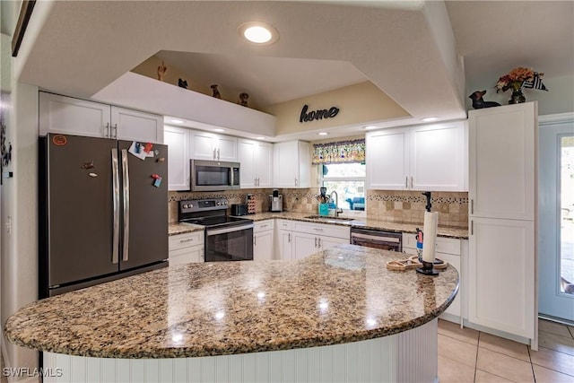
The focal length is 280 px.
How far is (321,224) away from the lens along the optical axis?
3648 millimetres

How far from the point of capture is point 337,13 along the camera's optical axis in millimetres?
1089

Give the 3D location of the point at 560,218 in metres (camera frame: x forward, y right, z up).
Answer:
(2.85, 2.80, -0.28)

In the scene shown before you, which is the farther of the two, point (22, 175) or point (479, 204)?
point (479, 204)

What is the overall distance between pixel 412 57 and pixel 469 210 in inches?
69.9

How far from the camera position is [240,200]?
4328 mm

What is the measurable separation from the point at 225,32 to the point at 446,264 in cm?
170

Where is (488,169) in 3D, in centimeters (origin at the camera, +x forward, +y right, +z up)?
(251, 182, 20)

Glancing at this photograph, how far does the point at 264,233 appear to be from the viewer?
392 centimetres

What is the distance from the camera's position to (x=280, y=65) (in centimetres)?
309

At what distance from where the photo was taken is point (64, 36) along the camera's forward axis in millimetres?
1278

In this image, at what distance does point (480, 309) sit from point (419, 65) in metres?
2.31

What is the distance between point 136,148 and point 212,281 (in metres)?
1.49

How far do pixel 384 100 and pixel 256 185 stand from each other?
2.10 m

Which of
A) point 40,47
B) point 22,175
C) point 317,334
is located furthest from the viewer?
point 22,175

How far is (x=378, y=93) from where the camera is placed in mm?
3074

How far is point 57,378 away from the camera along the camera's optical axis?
3.83 ft

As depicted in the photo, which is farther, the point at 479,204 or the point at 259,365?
the point at 479,204

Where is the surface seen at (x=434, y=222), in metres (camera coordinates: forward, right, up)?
(1.46, 0.78, -0.17)

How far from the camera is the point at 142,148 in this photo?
7.76 ft

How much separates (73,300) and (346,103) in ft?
10.0

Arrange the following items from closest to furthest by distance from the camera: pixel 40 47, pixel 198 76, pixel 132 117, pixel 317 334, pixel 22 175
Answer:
pixel 317 334
pixel 40 47
pixel 22 175
pixel 132 117
pixel 198 76
